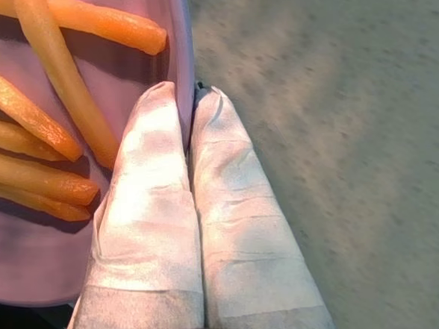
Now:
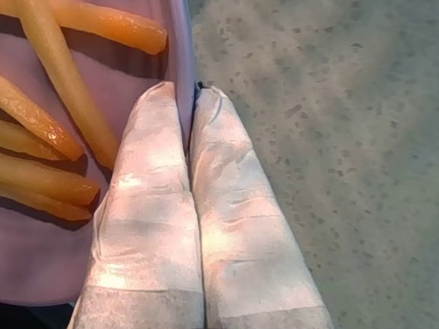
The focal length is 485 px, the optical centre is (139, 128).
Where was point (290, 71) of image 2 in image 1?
[255, 93]
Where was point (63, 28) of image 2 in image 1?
moved
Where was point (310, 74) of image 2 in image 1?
[272, 95]
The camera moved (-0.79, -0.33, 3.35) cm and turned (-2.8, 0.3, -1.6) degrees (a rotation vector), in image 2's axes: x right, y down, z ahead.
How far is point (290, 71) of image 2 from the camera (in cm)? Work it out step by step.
In image 1: (255, 93)
Lens distortion: small
Corrected for the turn = (255, 93) rotated by (2.8, -0.3, 1.6) degrees = (254, 72)
Shift in x = 254 - 290 = -36 px
Pixels from centre = 254 - 139 = 115 px
Depth = (focal length * move right - pixels from centre * move ahead) / shift = (485 * (-0.79) - 115 * 3.35) / (-36) = (-383.15 - 385.25) / (-36) = -768.4 / (-36) = 21.3 cm
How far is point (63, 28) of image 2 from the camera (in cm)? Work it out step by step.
In image 1: it moved, so can't triangulate
Estimated depth ≈ 15.1 cm
